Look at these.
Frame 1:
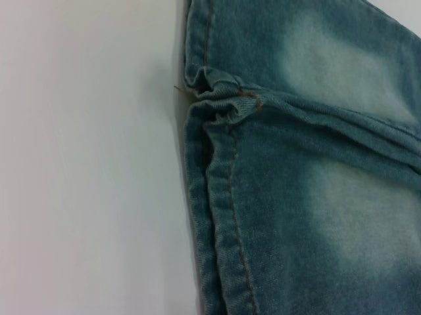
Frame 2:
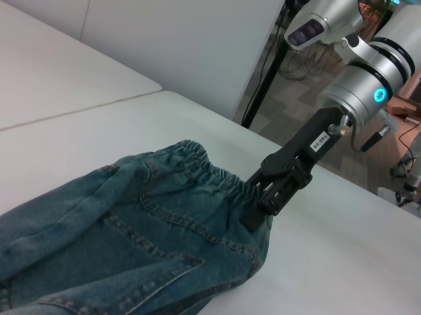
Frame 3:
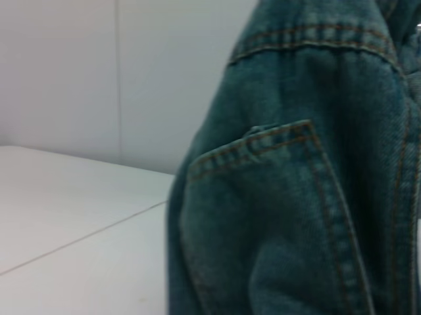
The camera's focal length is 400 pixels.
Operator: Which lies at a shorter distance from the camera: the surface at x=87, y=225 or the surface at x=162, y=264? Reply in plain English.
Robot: Of the surface at x=87, y=225 and the surface at x=162, y=264, the shallower in depth is the surface at x=162, y=264.
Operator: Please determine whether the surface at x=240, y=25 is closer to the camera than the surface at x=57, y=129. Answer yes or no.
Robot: Yes.
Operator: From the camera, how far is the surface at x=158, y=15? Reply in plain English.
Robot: The camera sees the surface at x=158, y=15 at a depth of 74.1 cm.
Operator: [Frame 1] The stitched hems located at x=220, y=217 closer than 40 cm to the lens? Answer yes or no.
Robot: Yes.
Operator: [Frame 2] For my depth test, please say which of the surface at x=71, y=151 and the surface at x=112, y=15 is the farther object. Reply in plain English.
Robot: Comparing the surface at x=112, y=15 and the surface at x=71, y=151, the more distant object is the surface at x=112, y=15.
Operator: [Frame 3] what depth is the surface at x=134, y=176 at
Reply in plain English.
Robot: From the lens, the surface at x=134, y=176 is about 76.0 cm away.
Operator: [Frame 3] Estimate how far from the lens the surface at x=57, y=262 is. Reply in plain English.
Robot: From where the picture was taken, the surface at x=57, y=262 is about 41.8 cm away.
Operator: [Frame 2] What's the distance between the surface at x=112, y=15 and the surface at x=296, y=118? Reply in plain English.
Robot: In the real scene, the surface at x=112, y=15 and the surface at x=296, y=118 are separated by 252.7 cm, point to point.
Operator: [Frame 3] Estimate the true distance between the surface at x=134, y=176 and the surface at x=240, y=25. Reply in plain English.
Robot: Measured in 3D, the distance from the surface at x=134, y=176 to the surface at x=240, y=25 is 33.5 cm.
